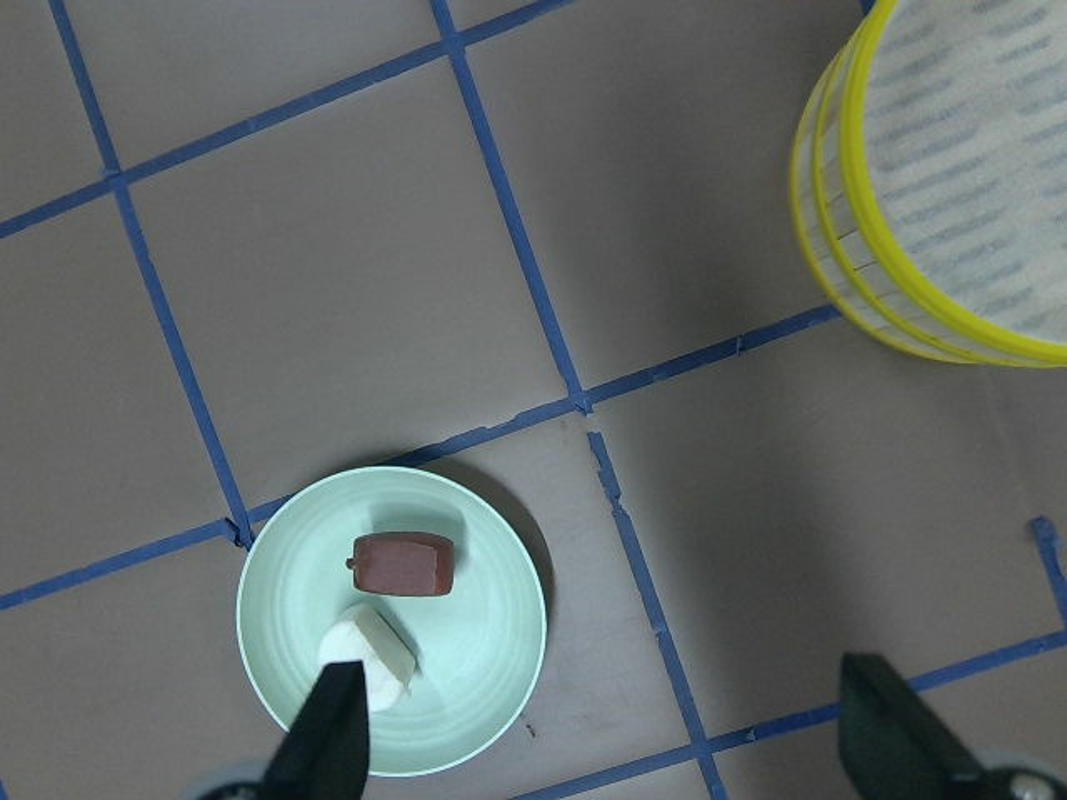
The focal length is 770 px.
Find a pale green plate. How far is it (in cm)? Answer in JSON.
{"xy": [475, 640], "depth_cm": 50.0}
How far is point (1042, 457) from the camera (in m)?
0.47
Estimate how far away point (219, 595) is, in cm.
52.1
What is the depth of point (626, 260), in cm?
48.6
